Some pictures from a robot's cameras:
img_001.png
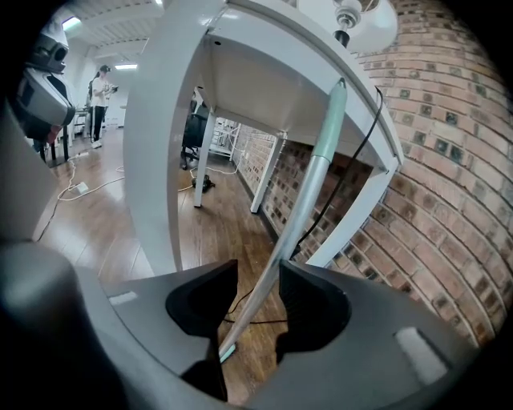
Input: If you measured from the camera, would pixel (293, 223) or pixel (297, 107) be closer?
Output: Pixel (293, 223)
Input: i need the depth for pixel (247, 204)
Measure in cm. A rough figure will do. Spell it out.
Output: One hundred twenty-five centimetres
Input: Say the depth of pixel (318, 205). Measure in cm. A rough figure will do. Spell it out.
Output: Fifty-seven centimetres
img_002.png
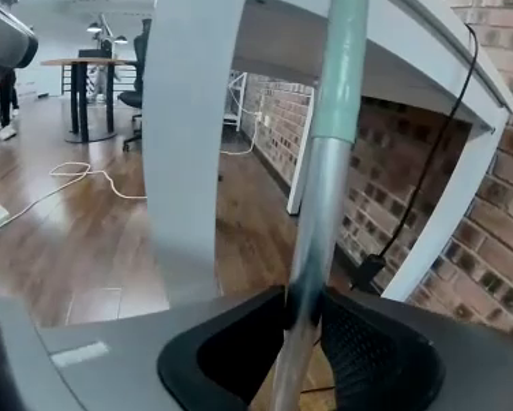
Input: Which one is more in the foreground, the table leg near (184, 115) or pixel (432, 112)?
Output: The table leg near (184, 115)
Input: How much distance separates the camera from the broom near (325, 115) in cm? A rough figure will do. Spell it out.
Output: Nine centimetres
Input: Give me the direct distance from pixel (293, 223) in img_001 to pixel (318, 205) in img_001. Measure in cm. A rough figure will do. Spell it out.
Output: Fifty-three centimetres
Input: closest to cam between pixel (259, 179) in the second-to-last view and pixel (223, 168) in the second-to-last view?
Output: Pixel (259, 179) in the second-to-last view
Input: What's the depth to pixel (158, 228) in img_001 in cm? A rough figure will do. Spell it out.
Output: Thirteen centimetres
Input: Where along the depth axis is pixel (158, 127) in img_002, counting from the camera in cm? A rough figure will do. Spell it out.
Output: Twelve centimetres
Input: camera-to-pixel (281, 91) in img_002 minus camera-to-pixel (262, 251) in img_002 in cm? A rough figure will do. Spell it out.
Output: Fifty-two centimetres
